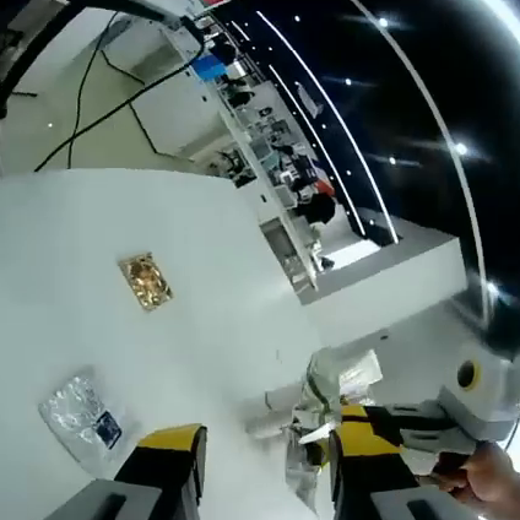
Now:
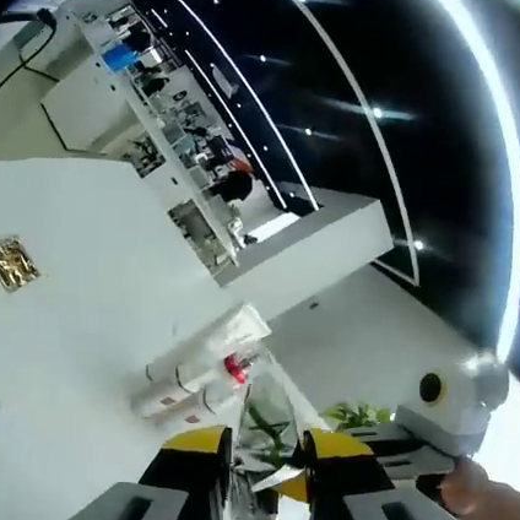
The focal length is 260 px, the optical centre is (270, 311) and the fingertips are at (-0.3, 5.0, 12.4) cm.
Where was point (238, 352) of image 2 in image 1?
[351, 392]
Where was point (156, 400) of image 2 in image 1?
[273, 427]
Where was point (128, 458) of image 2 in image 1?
[238, 479]
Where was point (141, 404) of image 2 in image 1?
[256, 429]
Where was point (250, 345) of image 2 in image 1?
[362, 387]
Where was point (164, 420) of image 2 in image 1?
[271, 445]
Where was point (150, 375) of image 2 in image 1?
[269, 404]
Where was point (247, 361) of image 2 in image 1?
[356, 399]
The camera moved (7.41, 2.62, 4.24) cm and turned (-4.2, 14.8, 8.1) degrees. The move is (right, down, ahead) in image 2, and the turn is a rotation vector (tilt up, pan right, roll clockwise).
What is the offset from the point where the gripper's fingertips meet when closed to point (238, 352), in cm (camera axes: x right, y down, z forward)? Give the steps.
Same point in image 1: (351, 392)
Lens distortion: too large to triangulate
Depth ≈ 30.3 cm
Right of the camera = (x - centre x) · depth / focal length = (238 - 270) · 30.3 / 260 = -3.7 cm
Down from the camera = (y - centre y) · depth / focal length = (352 - 311) · 30.3 / 260 = 4.8 cm
Offset = (right, down, depth) - fingertips = (-3.7, 4.8, 30.3) - (-0.3, 5.0, 12.4) = (-3.4, -0.2, 17.9) cm
Is that point where the fingertips would close? no
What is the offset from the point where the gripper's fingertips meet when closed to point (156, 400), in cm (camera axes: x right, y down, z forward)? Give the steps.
Same point in image 1: (273, 427)
Lens distortion: too large to triangulate
Depth ≈ 25.9 cm
Right of the camera ≈ -12.8 cm
Down from the camera ≈ 10.0 cm
Offset = (right, down, depth) - fingertips = (-12.8, 10.0, 25.9) - (-0.3, 5.0, 12.4) = (-12.5, 5.0, 13.5) cm
Is that point where the fingertips would close? no
